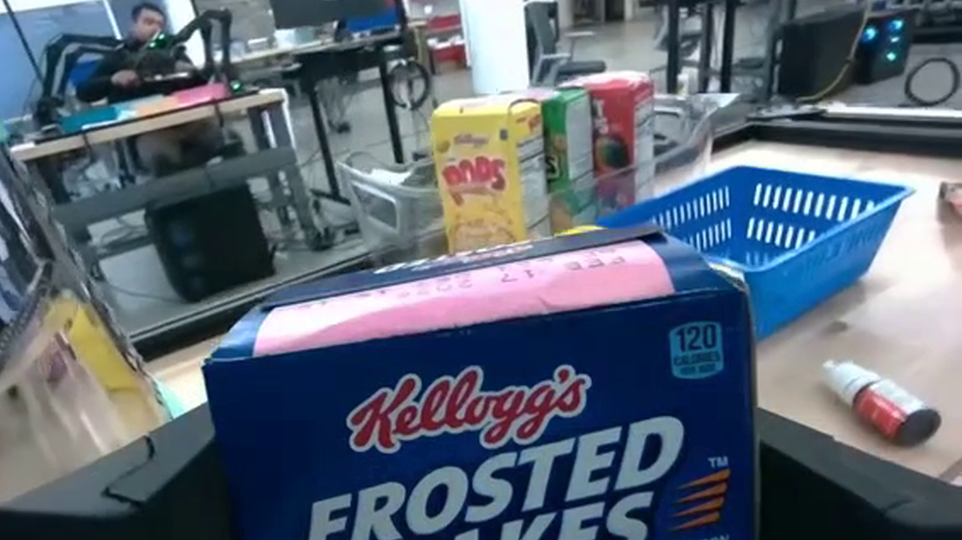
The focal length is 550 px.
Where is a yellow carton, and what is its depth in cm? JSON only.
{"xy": [488, 128], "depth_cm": 39.2}
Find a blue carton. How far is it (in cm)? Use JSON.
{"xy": [483, 401], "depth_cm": 6.7}
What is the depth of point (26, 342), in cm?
25.1
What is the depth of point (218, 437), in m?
0.068
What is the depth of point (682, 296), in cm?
6.4
